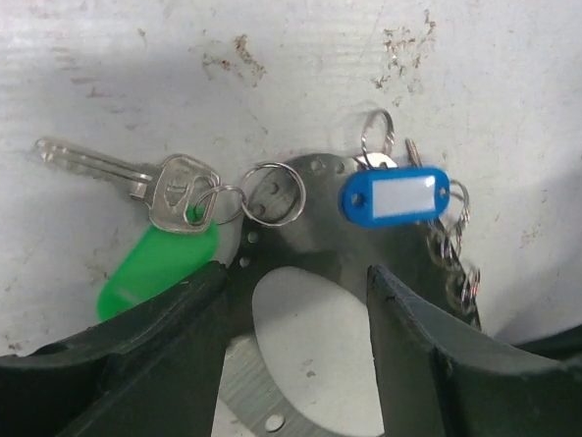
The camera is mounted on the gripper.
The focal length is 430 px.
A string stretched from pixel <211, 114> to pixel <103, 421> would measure 4 inches.
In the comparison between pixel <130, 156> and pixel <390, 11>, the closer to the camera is pixel <130, 156>.
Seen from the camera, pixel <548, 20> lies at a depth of 8 inches.
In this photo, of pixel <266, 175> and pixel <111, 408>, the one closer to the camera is pixel <111, 408>.
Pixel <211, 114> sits 6 inches from the camera.
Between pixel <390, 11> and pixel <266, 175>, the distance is 3 inches.
